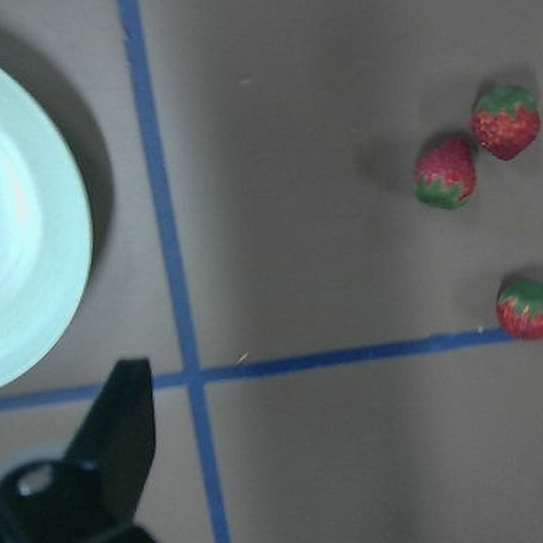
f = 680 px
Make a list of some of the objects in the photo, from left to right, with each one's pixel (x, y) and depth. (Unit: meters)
red strawberry: [444, 177]; 0.326 m
red strawberry: [505, 121]; 0.317 m

